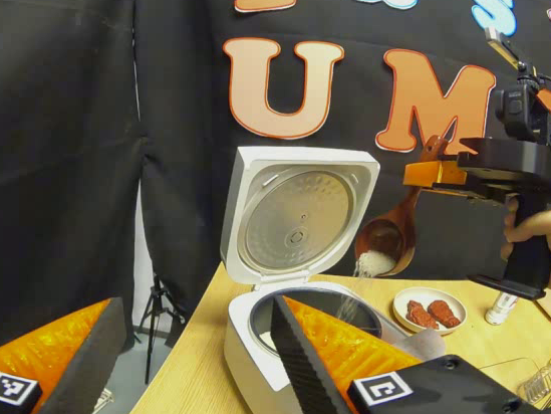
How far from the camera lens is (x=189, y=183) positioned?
102.0cm

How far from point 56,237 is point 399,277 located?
101.2 cm

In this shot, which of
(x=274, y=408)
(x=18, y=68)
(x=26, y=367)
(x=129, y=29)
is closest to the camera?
(x=26, y=367)

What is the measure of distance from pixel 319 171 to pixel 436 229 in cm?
68.1

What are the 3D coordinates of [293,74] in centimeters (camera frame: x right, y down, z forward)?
(6.6, -40.9, 82.4)

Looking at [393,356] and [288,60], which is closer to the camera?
[393,356]

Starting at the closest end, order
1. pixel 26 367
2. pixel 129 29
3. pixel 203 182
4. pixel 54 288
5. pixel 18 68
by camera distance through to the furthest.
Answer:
pixel 26 367 < pixel 18 68 < pixel 54 288 < pixel 129 29 < pixel 203 182

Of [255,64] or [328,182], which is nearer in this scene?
[328,182]

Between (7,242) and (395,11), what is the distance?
1.165 metres

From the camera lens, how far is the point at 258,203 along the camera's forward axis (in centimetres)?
44.0

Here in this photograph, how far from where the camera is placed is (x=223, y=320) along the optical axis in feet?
2.207

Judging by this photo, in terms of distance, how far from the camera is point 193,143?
0.959m

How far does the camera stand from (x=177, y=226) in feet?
3.537

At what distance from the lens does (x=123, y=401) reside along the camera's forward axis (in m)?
1.060

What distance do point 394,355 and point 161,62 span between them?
997mm

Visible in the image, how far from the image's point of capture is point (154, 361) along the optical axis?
4.289ft

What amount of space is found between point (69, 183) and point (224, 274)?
496 millimetres

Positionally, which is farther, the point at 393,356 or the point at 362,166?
the point at 362,166

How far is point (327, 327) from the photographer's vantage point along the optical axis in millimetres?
126

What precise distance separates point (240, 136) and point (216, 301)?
53.3 centimetres

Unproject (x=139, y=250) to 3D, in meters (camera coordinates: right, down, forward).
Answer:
(-0.508, 0.198, 1.128)

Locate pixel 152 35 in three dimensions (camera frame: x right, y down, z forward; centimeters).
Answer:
(-35.4, -59.7, 79.8)

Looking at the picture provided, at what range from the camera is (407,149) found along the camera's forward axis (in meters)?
0.859
